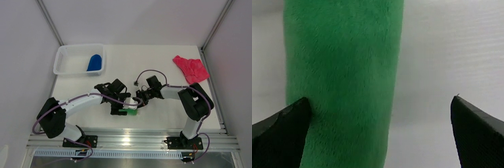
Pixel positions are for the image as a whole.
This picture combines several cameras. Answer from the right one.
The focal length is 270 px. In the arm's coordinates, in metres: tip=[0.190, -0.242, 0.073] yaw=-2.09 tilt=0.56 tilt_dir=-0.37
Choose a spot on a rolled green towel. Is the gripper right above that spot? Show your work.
Rolled green towel: at (343, 42)
Where the gripper would land: (382, 89)
Gap right in the picture ≈ -0.021 m
Gap up in the picture ≈ 0.029 m
Picture right, in the arm's axes = (cos(yaw), sin(yaw)) = (cos(-2.09), sin(-2.09)) = (-0.496, -0.868)
Picture up, in the arm's axes = (-sin(yaw), cos(yaw)) = (0.868, -0.496)
Move = gap right × picture right + gap up × picture up = -0.021 × (-0.496, -0.868) + 0.029 × (0.868, -0.496) = (0.036, 0.004) m
Goal = tip + move = (0.190, -0.242) + (0.036, 0.004) = (0.226, -0.238) m
Length of the move = √(0.036² + 0.004²) = 0.036 m
Lined up (within 0.02 m)? 0.036 ≥ 0.02, so no
